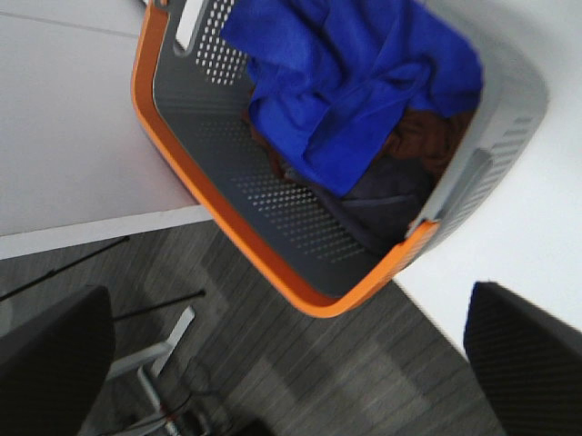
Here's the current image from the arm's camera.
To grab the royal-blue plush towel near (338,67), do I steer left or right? right
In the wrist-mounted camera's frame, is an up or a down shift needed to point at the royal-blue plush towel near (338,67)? up
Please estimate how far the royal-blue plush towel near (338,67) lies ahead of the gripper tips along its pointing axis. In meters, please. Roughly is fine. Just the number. 0.40
